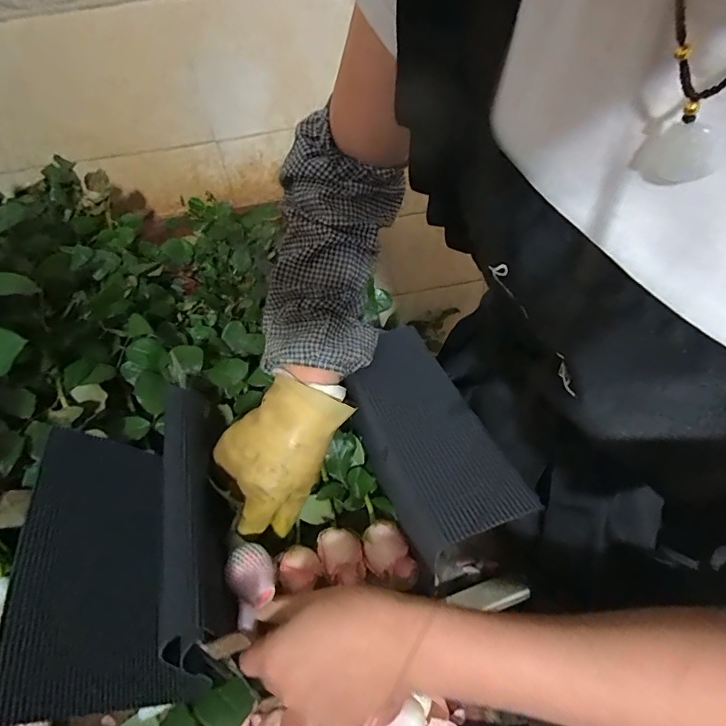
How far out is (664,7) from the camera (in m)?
0.15

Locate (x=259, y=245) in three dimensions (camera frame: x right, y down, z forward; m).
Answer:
(-0.176, -0.200, 0.774)

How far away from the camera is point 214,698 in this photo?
35.4 centimetres

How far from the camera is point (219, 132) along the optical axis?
1048 millimetres

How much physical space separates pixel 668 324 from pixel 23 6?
48.00 inches

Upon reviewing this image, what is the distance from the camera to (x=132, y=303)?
0.57 meters

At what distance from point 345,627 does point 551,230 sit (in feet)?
0.83

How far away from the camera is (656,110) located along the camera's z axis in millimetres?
165

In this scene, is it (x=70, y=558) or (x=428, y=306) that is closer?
(x=70, y=558)

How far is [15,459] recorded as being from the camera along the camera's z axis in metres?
0.38

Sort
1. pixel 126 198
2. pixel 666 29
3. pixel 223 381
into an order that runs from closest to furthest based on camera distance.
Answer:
pixel 666 29, pixel 223 381, pixel 126 198

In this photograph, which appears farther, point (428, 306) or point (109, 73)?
point (428, 306)

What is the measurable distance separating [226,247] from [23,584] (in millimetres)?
665

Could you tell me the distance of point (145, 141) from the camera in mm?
1083

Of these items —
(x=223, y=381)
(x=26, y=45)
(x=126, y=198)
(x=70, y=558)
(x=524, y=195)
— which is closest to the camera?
(x=524, y=195)

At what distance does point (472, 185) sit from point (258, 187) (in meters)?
0.98

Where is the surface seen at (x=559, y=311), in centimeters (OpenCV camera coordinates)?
(9.0, -2.3, 20.8)

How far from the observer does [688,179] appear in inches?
6.33

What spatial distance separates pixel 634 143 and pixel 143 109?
1173 mm

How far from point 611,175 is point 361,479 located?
0.34m

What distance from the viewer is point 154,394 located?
483 millimetres

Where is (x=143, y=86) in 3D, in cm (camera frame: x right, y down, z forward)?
(-49.2, -62.0, 101.9)
